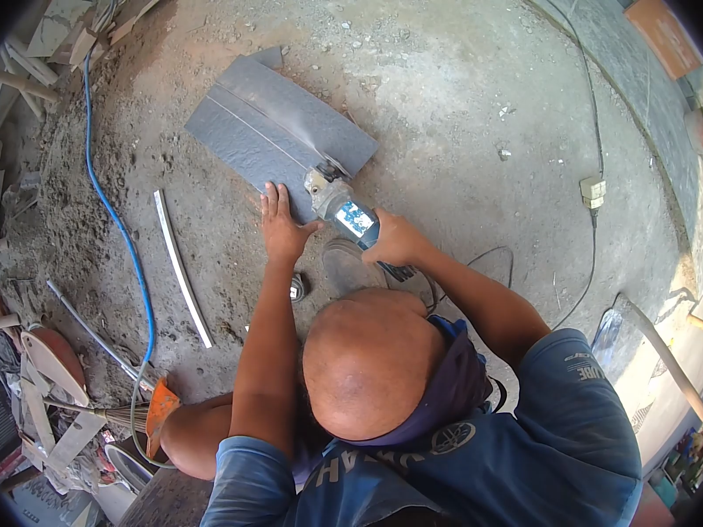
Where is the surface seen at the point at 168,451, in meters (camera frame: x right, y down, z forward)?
(-0.267, 0.273, 0.253)

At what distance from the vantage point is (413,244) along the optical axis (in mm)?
394

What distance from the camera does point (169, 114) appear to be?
22.56 inches

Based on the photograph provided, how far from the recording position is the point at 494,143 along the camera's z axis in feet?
1.727

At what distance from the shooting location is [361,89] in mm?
518

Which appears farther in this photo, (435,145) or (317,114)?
(435,145)

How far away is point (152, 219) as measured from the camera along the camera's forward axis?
654mm

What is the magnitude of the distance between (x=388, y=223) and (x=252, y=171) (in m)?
0.301

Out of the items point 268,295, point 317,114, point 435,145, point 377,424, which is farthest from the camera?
point 435,145

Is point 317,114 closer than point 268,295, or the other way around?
point 268,295

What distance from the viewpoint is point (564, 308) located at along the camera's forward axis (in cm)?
61.2

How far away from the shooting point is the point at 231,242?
64.0 centimetres

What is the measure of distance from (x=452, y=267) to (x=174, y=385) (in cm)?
98.1

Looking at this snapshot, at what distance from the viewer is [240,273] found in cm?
65.7

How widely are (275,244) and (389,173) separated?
299mm

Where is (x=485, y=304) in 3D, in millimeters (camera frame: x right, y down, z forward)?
(174, 52, 318)

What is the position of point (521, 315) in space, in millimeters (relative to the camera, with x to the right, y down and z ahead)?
(222, 66, 297)

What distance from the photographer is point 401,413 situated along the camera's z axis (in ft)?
0.569

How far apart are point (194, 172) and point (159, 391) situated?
0.702 meters

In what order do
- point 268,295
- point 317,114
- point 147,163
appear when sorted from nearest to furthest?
point 268,295, point 317,114, point 147,163

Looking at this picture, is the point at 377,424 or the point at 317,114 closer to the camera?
the point at 377,424

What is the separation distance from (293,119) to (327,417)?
1.679 ft

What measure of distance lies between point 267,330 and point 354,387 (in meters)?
0.213
